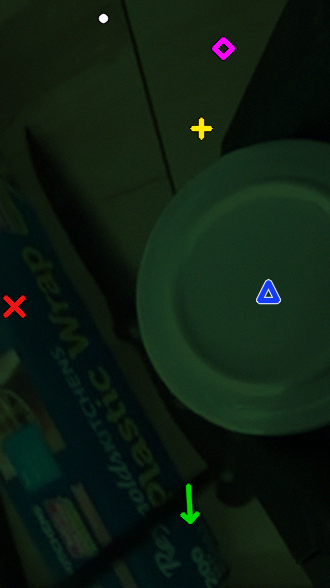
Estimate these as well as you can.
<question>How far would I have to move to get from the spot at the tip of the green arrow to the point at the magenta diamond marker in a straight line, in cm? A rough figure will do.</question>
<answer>20 cm</answer>
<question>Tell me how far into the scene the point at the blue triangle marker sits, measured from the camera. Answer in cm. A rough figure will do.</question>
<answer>9 cm</answer>
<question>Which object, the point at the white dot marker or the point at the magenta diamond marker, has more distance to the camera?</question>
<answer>the point at the white dot marker</answer>
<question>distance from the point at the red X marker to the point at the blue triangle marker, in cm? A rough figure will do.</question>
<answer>21 cm</answer>
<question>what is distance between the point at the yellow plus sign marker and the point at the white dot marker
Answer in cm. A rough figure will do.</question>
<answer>10 cm</answer>
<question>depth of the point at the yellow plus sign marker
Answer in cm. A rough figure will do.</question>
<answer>23 cm</answer>
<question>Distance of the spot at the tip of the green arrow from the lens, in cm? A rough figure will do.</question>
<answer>29 cm</answer>
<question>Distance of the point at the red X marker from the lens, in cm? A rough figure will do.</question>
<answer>28 cm</answer>
